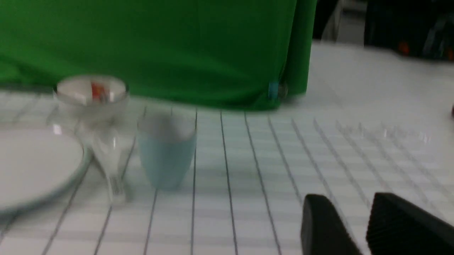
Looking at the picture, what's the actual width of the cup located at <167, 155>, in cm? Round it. about 7 cm
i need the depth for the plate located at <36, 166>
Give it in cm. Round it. about 41 cm
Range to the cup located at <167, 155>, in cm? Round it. about 38 cm
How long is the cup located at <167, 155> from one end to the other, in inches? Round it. about 4 in
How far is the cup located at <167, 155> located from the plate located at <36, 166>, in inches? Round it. about 7 in
